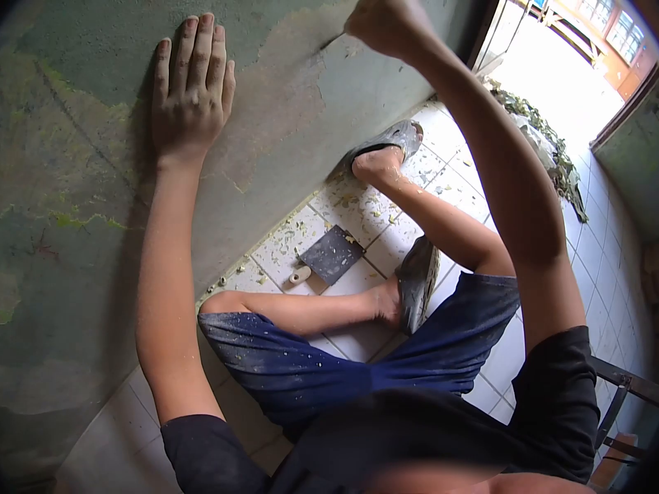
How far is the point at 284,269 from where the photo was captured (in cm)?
66.0

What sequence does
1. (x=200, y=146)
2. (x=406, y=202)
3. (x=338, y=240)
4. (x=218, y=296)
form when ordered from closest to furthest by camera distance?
1. (x=200, y=146)
2. (x=218, y=296)
3. (x=406, y=202)
4. (x=338, y=240)

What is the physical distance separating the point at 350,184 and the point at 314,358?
1.589 feet

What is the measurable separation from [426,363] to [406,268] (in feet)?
0.75

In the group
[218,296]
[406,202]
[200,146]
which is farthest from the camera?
[406,202]

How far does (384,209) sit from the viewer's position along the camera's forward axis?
0.70 meters

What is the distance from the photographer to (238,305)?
51.4cm

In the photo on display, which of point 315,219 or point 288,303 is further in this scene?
point 315,219

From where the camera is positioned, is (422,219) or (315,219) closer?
(422,219)

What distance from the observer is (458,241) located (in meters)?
0.50

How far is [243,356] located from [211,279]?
250 mm

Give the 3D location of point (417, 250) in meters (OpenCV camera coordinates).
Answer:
(0.211, 0.008, 0.581)

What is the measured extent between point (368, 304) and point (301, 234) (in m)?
0.26

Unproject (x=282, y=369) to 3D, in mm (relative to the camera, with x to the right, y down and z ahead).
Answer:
(-94, 249, 467)

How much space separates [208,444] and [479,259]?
0.56 metres

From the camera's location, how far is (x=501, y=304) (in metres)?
0.42

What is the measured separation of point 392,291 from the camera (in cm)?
58.2

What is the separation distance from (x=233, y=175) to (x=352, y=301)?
0.37 m

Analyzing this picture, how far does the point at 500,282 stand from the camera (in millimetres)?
417

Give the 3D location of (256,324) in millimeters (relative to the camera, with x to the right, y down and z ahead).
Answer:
(-150, 162, 495)

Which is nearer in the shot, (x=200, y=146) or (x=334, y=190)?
(x=200, y=146)

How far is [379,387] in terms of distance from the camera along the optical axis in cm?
42.7

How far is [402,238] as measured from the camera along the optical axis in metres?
0.68
